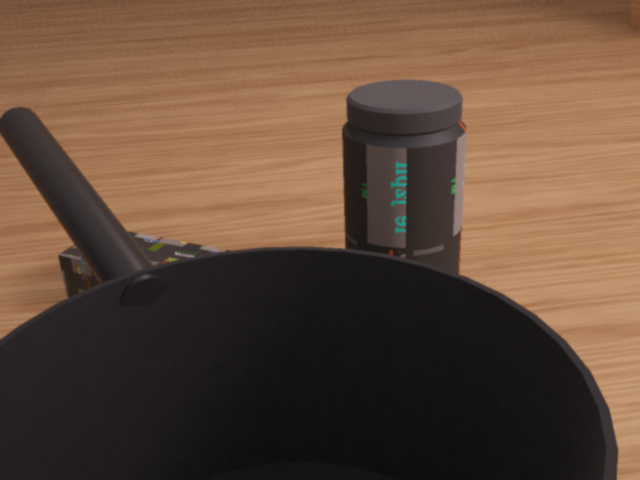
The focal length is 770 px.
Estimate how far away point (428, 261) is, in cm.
44.2
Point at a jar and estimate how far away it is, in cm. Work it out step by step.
Location: (405, 171)
Edge pixels: (343, 172), (463, 178)
Apparent size = √((463 - 343)² + (178 - 172)²) = 120 px
Real size ≈ 6.8 cm
Depth = focal length × real size / apparent size = 770 × 6.8 / 120 = 43.6 cm
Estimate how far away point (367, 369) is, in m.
0.333
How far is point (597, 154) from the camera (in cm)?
72.9
